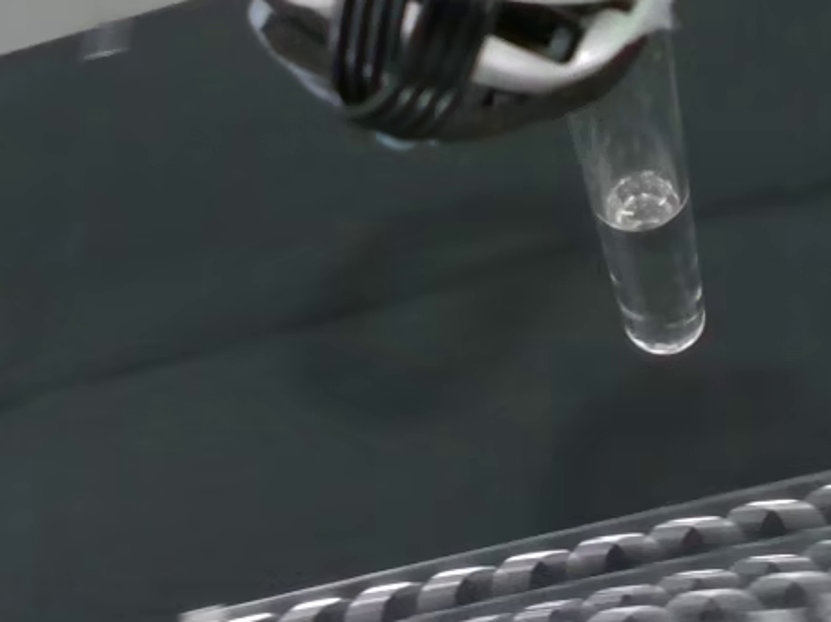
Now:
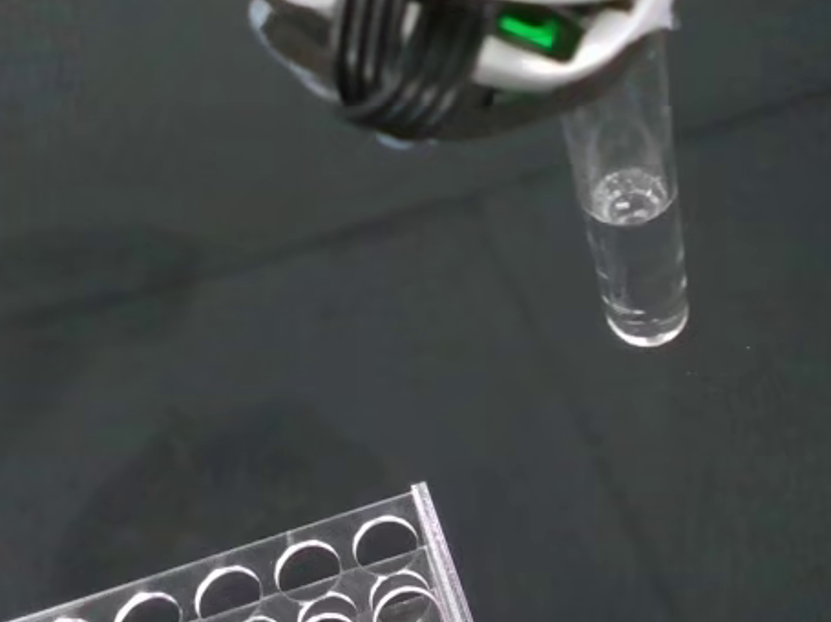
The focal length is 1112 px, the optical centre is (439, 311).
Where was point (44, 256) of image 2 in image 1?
[509, 206]
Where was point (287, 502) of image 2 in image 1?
[779, 447]
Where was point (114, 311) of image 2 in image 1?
[580, 257]
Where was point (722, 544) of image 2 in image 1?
out of view
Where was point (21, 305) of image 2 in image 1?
[492, 250]
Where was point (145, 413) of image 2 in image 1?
[623, 354]
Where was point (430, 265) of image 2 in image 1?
out of view
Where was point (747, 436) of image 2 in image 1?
out of view
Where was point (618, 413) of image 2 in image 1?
out of view
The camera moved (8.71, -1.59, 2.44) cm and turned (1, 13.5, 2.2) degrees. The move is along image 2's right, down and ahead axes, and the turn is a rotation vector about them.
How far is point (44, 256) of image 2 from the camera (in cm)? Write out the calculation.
In image 1: (509, 206)
Lens distortion: small
Corrected for the turn = (509, 206) rotated by (-1, -13.5, -2.2) degrees = (241, 227)
Shift in x = 241 - 44 = 197 px
Pixels from centre = 241 - 439 = -198 px
Depth = (focal length * move right - pixels from centre * move ahead) / shift = (1112 * 8.71 - (-198) * 2.44) / 197 = (9685.52 - (-483.12)) / 197 = 10168.64 / 197 = 51.6 cm
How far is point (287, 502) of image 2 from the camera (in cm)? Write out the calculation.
In image 1: (779, 447)
Lens distortion: small
Corrected for the turn = (779, 447) rotated by (-1, -13.5, -2.2) degrees = (513, 453)
Shift in x = 513 - 287 = 226 px
Pixels from centre = 513 - 439 = 74 px
Depth = (focal length * move right - pixels from centre * move ahead) / shift = (1112 * 8.71 - 74 * 2.44) / 226 = (9685.52 - 180.56) / 226 = 9504.96 / 226 = 42.1 cm
